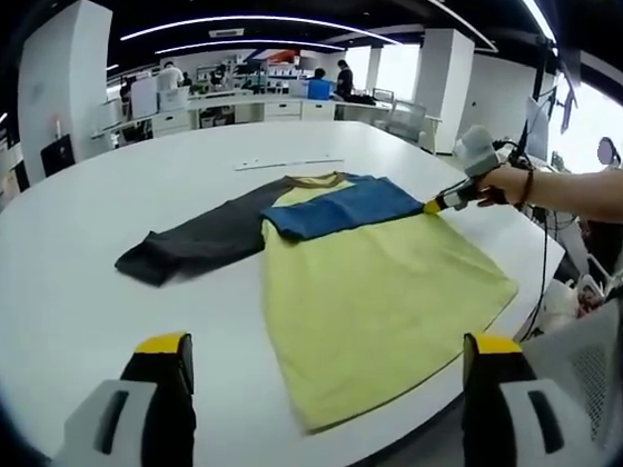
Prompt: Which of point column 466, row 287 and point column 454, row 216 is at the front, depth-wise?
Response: point column 466, row 287

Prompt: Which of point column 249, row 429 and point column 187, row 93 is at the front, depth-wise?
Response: point column 249, row 429

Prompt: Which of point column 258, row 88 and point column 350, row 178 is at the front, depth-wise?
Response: point column 350, row 178

